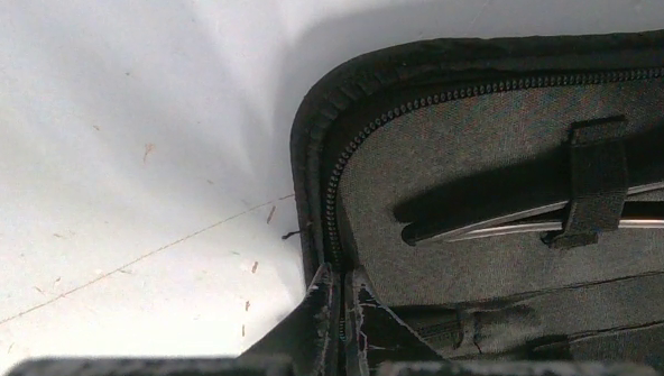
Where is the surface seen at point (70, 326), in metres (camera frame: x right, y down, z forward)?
(-0.082, 0.043, 0.152)

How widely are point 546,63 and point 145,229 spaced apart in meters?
0.119

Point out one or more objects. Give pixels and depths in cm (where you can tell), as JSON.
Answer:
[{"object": "zip track", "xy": [332, 185], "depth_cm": 13.0}, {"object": "thin thread", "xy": [97, 280]}, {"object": "strap", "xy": [596, 180], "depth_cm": 12.9}]

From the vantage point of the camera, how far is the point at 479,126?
0.131 m

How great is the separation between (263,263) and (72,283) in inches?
2.23

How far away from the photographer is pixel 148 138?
5.05 inches

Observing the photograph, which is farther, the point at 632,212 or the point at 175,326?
the point at 175,326

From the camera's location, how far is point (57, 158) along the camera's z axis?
0.419ft

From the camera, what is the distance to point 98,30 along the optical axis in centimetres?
11.5

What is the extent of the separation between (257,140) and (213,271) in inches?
1.78

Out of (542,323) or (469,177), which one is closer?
(469,177)

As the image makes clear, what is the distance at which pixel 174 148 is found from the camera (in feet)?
0.428

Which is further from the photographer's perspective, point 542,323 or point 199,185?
point 542,323

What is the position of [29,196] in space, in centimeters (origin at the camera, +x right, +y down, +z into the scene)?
(-8.1, 0.2, 13.1)

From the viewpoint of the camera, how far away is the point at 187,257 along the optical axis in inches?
5.75

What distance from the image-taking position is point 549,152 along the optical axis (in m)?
0.135

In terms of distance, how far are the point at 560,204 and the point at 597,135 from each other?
22 millimetres

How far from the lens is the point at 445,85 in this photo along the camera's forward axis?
12.3 cm
